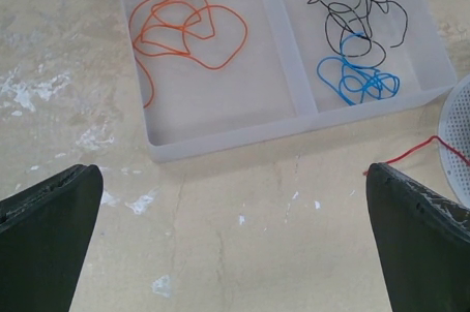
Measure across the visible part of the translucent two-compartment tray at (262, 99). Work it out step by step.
True span ≈ 29.1 cm
Edge pixels: (136, 65), (428, 8)
Span in pixels = √((428 - 136)² + (65 - 8)²) = 298 px
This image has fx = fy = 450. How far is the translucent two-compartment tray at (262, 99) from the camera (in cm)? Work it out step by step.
Depth = focal length × true span / span in pixels = 450 × 29.1 / 298 = 43.9 cm
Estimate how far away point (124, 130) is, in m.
0.40
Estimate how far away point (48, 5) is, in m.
0.43
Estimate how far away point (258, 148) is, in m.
0.42
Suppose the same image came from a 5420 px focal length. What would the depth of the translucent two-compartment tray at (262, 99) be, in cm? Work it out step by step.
Depth = focal length × true span / span in pixels = 5420 × 29.1 / 298 = 529.3 cm
